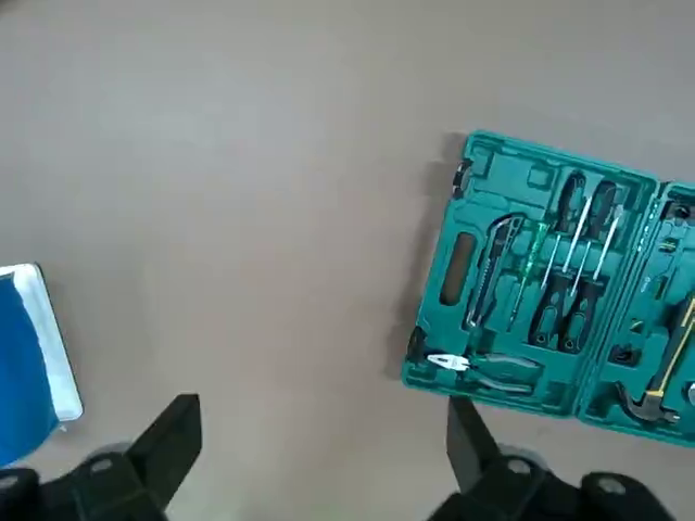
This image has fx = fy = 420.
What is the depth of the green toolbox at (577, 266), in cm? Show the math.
Real span ≈ 35.5 cm
Opposite edges: (546, 413), (600, 162)
Span in pixels = √((600 − 546)² + (413 − 162)²) = 257 px
Distance from the camera = focal length × real span / span in pixels = 420 × 35.5 / 257 = 58.0 cm
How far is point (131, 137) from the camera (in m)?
0.554
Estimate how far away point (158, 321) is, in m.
0.607
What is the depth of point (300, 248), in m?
0.584
